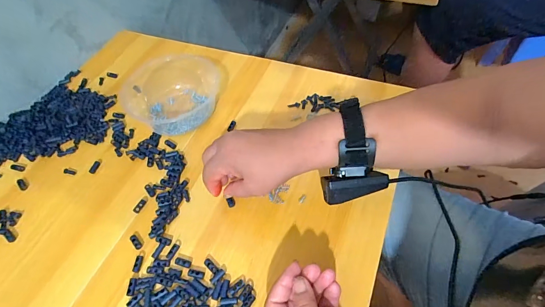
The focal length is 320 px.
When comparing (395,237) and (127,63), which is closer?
(395,237)

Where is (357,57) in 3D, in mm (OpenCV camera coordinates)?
(351, -397, 1308)

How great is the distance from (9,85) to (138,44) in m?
0.211

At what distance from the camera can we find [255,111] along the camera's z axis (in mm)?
492

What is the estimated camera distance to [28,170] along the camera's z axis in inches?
17.57

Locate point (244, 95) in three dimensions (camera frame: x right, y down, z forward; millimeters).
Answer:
(-46, -95, 519)

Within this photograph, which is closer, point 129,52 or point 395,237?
point 395,237

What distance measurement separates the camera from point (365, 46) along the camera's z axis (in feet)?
4.149

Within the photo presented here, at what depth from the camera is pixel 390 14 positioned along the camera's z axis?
114.3cm

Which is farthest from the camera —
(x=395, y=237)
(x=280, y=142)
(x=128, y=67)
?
(x=128, y=67)

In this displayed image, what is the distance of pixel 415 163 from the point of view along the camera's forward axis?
0.317 metres

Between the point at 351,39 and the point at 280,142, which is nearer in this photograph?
the point at 280,142

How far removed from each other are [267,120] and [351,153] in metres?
0.194

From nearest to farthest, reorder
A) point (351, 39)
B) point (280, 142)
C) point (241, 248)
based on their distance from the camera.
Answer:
point (280, 142) < point (241, 248) < point (351, 39)

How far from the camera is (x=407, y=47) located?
124.5 cm

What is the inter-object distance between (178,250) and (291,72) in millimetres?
333

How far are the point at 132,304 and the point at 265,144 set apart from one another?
0.718 ft

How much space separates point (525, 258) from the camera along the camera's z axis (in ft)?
0.939

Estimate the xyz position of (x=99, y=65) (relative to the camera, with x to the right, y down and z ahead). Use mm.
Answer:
(-310, -158, 567)

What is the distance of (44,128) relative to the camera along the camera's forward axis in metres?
0.479

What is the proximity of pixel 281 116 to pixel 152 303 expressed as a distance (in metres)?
0.292

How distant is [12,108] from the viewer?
1.625 ft

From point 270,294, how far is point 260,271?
0.057 meters
